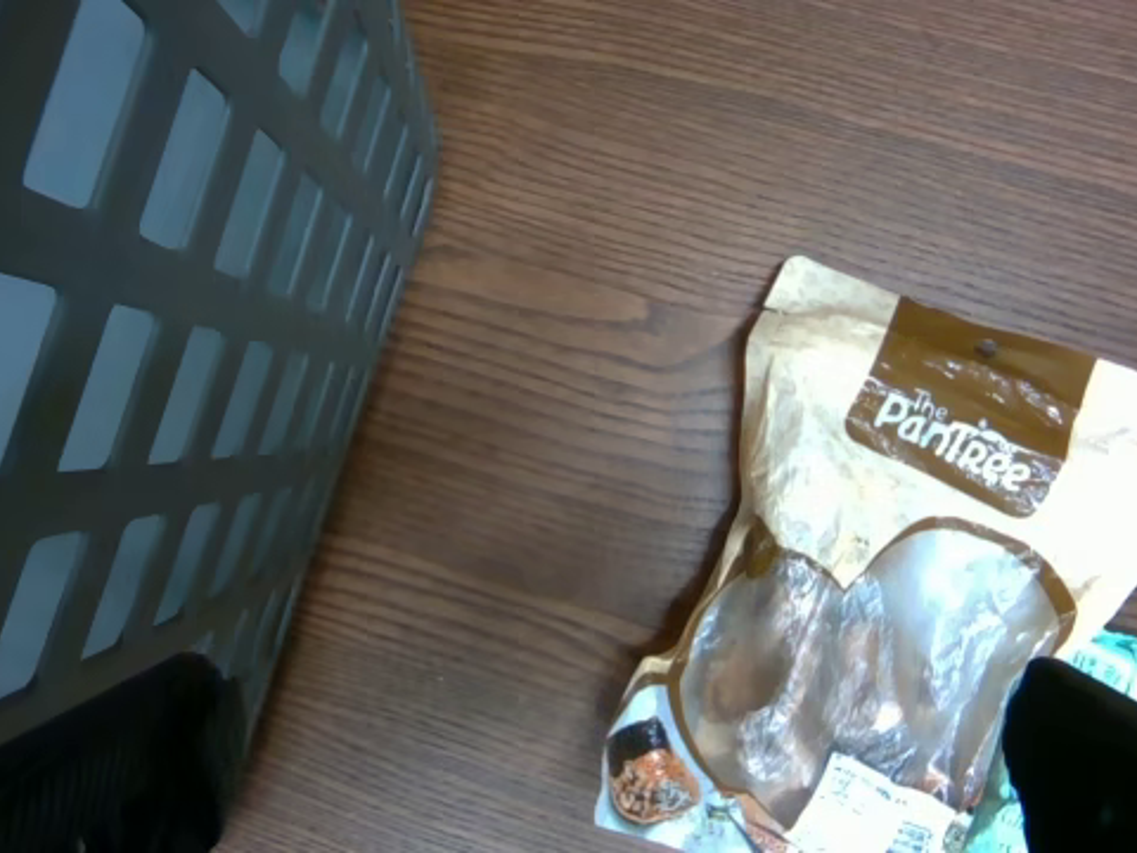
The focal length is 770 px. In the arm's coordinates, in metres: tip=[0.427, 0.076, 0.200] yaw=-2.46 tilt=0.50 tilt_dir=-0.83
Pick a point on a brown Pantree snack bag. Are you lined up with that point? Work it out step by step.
Brown Pantree snack bag: pixel (977, 465)
Spot straight below the gripper: (610, 539)
Error right in the image ≈ 0.125 m
Error up in the image ≈ 0.030 m
Image right, in the arm's axes = (cos(yaw), sin(yaw)) = (cos(-2.46), sin(-2.46)) = (-0.777, -0.630)
Image up, in the arm's axes = (-sin(yaw), cos(yaw)) = (0.630, -0.777)
Move = error right × image right + error up × image up = 0.125 × (-0.777, -0.630) + 0.030 × (0.630, -0.777) = (-0.078, -0.102) m
Target = tip + move = (0.427, 0.076) + (-0.078, -0.102) = (0.349, -0.026) m
Distance to move = √((-0.078)² + (-0.102)²) = 0.128 m
Lined up (within 0.02 m)? 0.128 ≥ 0.02, so no
